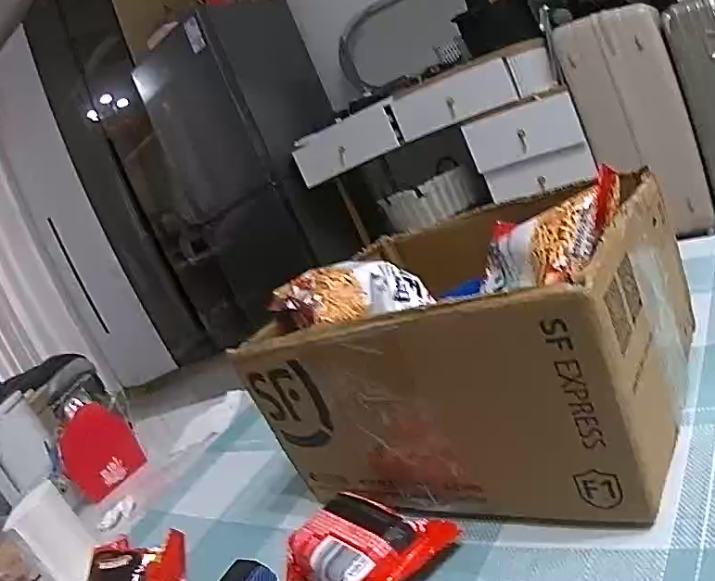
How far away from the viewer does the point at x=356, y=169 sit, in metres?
The point at x=356, y=169 sits about 2.284 metres away.
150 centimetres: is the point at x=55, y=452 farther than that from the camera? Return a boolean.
False
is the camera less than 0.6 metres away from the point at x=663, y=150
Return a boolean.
False
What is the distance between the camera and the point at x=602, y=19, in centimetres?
The point at x=602, y=19 sits about 147.2 centimetres away.
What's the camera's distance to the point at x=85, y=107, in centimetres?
The depth is 292.5 centimetres.
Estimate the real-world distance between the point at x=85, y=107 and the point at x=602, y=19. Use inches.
approx 106.8 inches
